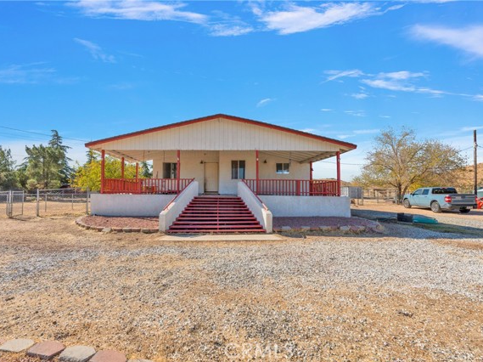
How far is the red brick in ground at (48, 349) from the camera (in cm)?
269.1
